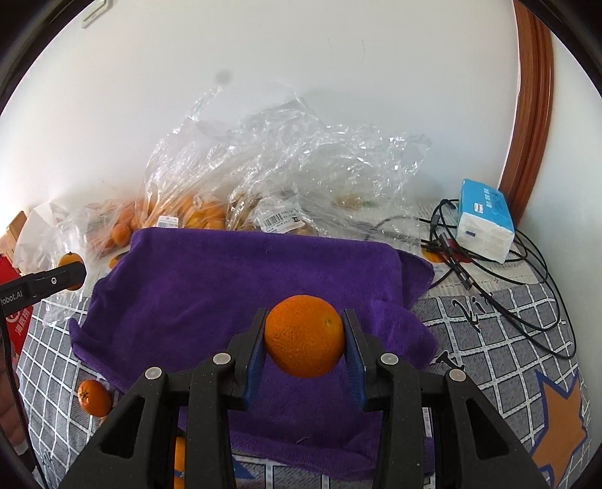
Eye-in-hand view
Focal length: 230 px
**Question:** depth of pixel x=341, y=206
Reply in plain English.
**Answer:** I'd estimate 30.4 cm.

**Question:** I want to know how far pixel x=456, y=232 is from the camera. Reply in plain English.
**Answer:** 28.6 cm or so.

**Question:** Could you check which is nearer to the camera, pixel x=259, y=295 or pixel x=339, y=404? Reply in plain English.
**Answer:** Pixel x=339, y=404 is nearer.

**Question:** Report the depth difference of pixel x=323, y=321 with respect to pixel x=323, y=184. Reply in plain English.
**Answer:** About -20.8 cm.

